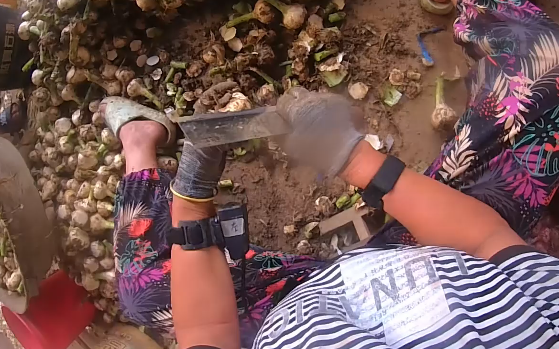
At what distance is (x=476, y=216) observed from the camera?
27.5cm

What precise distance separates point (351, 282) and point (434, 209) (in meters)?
0.121

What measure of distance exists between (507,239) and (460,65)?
0.467 m

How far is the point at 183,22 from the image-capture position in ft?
2.056

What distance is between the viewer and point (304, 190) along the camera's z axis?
0.676m

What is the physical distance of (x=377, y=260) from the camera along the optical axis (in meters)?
0.288

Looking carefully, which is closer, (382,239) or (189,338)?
(189,338)

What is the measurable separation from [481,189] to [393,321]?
0.190 m

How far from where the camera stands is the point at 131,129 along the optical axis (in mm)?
617

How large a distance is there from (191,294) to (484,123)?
401 mm

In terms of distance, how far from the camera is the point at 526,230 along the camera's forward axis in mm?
261

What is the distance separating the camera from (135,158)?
1.949ft

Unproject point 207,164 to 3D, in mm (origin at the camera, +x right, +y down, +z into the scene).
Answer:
(-83, -12, 335)

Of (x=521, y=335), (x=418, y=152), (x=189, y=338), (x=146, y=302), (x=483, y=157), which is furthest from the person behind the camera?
(x=418, y=152)

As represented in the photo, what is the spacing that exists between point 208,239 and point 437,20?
62.5 centimetres

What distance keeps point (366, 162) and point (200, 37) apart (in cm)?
51.7

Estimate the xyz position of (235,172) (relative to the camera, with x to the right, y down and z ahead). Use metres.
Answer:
(-0.104, -0.004, 0.697)

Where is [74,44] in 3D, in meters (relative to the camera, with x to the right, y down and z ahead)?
(-0.516, -0.314, 0.549)

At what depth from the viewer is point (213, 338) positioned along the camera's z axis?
1.006 feet

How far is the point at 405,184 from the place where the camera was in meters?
0.304

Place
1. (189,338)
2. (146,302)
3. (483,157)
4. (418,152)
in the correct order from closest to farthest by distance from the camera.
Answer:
(483,157)
(189,338)
(146,302)
(418,152)

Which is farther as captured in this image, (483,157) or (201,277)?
(201,277)

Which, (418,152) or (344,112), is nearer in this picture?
(344,112)
